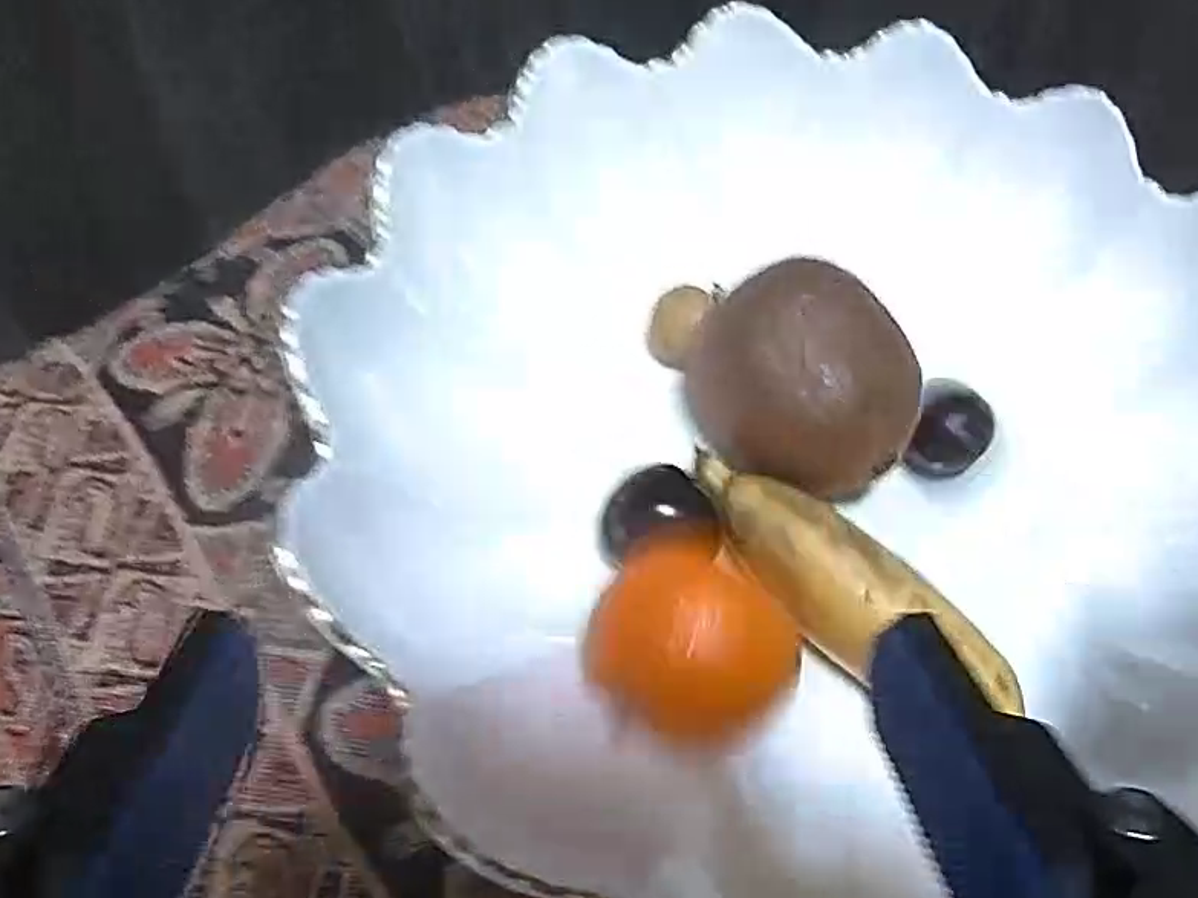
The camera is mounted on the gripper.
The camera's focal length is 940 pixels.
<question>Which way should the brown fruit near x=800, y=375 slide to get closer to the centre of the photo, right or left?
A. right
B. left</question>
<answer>B.</answer>
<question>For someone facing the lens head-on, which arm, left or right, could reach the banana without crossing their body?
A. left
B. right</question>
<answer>A.</answer>
